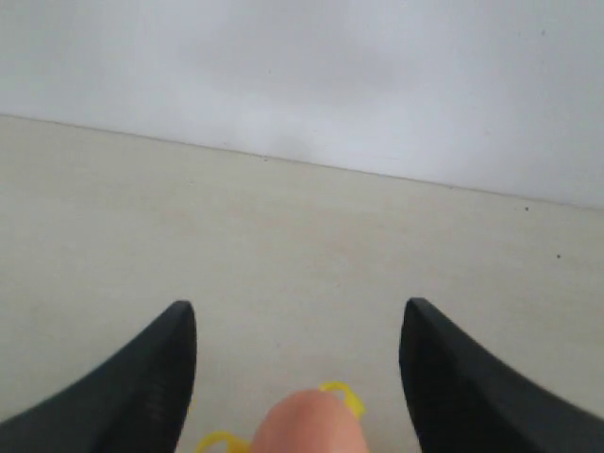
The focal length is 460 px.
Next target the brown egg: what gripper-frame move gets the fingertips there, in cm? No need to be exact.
Travel 0cm to the right, 4cm down and 1cm forward.
